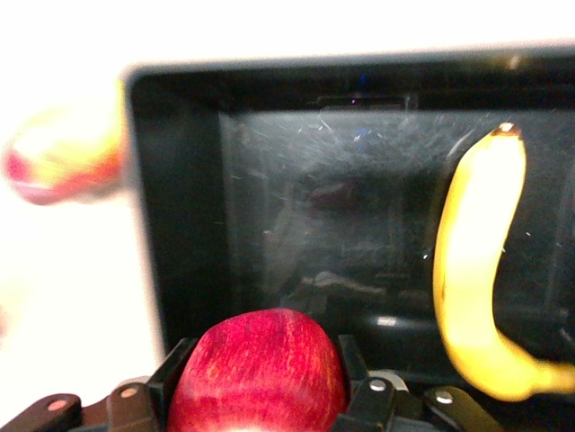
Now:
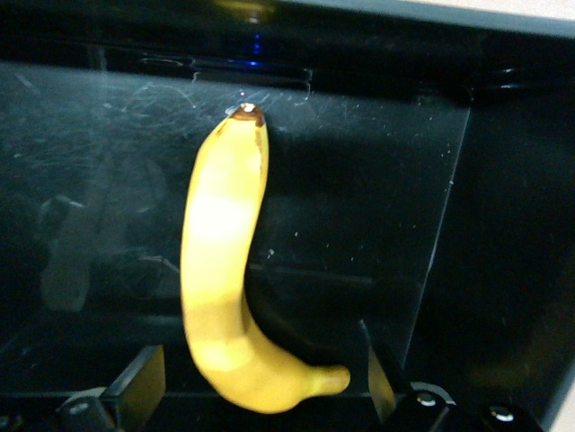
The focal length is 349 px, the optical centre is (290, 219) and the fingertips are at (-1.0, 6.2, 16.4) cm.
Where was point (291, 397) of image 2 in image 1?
[526, 386]
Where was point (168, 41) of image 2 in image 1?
[458, 81]
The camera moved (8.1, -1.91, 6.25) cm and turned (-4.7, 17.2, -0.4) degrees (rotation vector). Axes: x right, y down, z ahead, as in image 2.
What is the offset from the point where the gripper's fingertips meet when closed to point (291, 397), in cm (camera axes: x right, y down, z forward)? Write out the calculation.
Same point in image 1: (526, 386)
Lens distortion: small
Without the rotation = (526, 386) rotated by (4.7, -17.2, 0.4) degrees = (390, 334)
Shift in x = 390 - 291 = 99 px
Pixels from centre = 390 - 290 = 100 px
Depth = (focal length × move right - pixels from centre × move ahead) / shift = (349 × 8.1 - 100 × 6.25) / 99 = (2826.9 - 625) / 99 = 2201.9 / 99 = 22.2 cm
Right of the camera = (x - centre x) × depth / focal length = (291 - 290) × 22.2 / 349 = 0.1 cm
Down from the camera = (y - centre y) × depth / focal length = (397 - 219) × 22.2 / 349 = 11.3 cm
From the fingertips = (right, down, depth) - fingertips = (0.1, 11.3, 22.2) - (-1.0, 6.2, 16.4) = (1.1, 5.1, 5.8) cm
Would closing now pinch that exact spot? no
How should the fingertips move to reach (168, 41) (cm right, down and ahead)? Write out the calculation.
Same point in image 1: (458, 81)
Lens distortion: small
Without the rotation = (458, 81) rotated by (4.7, -17.2, 0.4) degrees = (347, 62)
Shift in x = 347 - 168 = 179 px
Pixels from centre = 347 - 290 = 57 px
Depth = (focal length × move right - pixels from centre × move ahead) / shift = (349 × 8.1 - 57 × 6.25) / 179 = (2826.9 - 356.25) / 179 = 2470.65 / 179 = 13.8 cm
Right of the camera = (x - centre x) × depth / focal length = (168 - 290) × 13.8 / 349 = -4.8 cm
Down from the camera = (y - centre y) × depth / focal length = (41 - 219) × 13.8 / 349 = -7.0 cm
From the fingertips = (right, down, depth) - fingertips = (-4.8, -7.0, 13.8) - (-1.0, 6.2, 16.4) = (-3.8, -13.2, -2.6) cm
Would closing now pinch that exact spot? no
